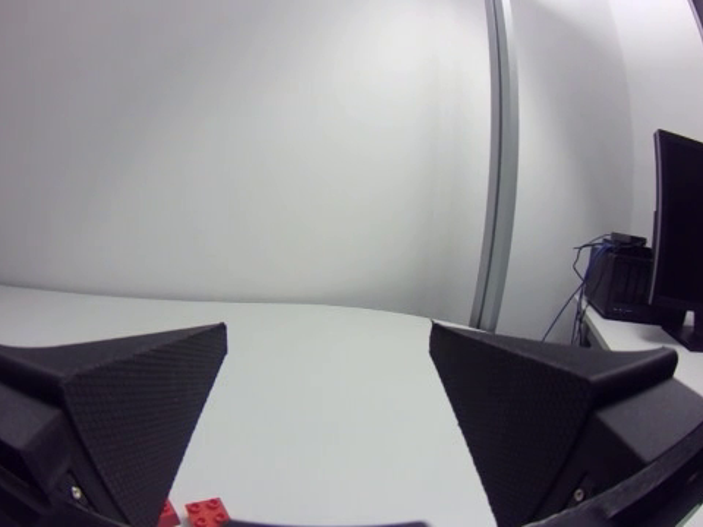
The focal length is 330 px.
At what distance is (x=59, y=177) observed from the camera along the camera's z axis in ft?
1.832

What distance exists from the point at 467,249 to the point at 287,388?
0.720m

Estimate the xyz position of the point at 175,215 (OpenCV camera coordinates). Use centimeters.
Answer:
(-40.5, -10.7, 68.7)

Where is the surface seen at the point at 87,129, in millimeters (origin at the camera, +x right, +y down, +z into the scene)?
(-627, -313, 561)

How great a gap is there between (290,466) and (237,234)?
573 mm

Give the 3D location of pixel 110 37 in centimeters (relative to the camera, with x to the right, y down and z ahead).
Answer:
(-59.0, -55.5, 51.6)

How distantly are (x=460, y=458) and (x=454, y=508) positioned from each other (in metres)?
0.076

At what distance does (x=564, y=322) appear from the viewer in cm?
103.6

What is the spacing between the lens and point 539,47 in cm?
88.1

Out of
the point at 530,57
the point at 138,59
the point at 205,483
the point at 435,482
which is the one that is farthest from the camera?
the point at 530,57

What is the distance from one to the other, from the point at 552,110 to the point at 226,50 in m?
1.066

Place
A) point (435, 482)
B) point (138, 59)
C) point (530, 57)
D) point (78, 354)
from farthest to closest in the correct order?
point (530, 57) > point (138, 59) > point (435, 482) > point (78, 354)

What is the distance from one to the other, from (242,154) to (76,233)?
46.6 centimetres

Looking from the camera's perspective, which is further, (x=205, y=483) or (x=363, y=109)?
(x=363, y=109)

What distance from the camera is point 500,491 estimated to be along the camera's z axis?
0.217ft

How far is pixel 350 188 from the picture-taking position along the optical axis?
809 millimetres

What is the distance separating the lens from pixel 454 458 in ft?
1.002

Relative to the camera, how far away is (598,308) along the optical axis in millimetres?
810

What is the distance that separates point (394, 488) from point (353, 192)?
26.57 inches

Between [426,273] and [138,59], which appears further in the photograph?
[426,273]

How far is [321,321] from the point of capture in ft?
2.290

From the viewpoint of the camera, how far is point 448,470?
28.8cm

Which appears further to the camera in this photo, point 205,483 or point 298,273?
point 298,273
